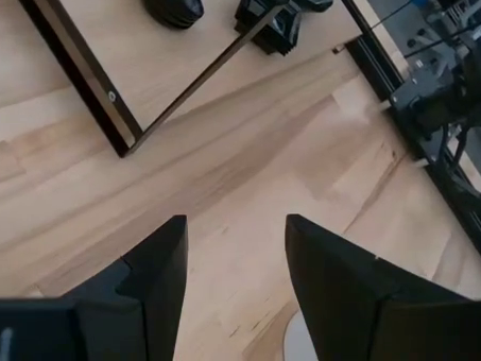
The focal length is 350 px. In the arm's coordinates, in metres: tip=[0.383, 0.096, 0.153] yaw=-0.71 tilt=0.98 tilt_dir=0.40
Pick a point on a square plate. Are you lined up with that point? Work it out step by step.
Square plate: pixel (104, 32)
Spot straight below the gripper: (92, 296)
Gap right in the image ≈ -0.036 m (as if seen from straight overhead; perspective puts the point's pixel right of the landing spot)
Gap up in the image ≈ 0.172 m
Image right, in the arm's axes = (cos(yaw), sin(yaw)) = (cos(-0.71), sin(-0.71)) = (0.758, -0.652)
Image up, in the arm's axes = (-sin(yaw), cos(yaw)) = (0.652, 0.758)
Move = gap right × image right + gap up × image up = -0.036 × (0.758, -0.652) + 0.172 × (0.652, 0.758) = (0.085, 0.154) m
Goal = tip + move = (0.383, 0.096) + (0.085, 0.154) = (0.468, 0.250) m
Length of the move = √(0.085² + 0.154²) = 0.176 m
Lined up (within 0.02 m)? 0.176 ≥ 0.02, so no
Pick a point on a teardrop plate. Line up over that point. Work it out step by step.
Teardrop plate: pixel (296, 343)
Spot straight below the gripper: (92, 296)
Gap right in the image ≈ 0.177 m
Gap up in the image ≈ -0.025 m
Image right, in the arm's axes = (cos(yaw), sin(yaw)) = (cos(-0.71), sin(-0.71)) = (0.758, -0.652)
Image up, in the arm's axes = (-sin(yaw), cos(yaw)) = (0.652, 0.758)
Move = gap right × image right + gap up × image up = 0.177 × (0.758, -0.652) + (-0.025) × (0.652, 0.758) = (0.118, -0.134) m
Goal = tip + move = (0.383, 0.096) + (0.118, -0.134) = (0.501, -0.038) m
Length of the move = √(0.118² + (-0.134)²) = 0.179 m
Lined up before moving (within 0.02 m)? 0.179 ≥ 0.02, so no
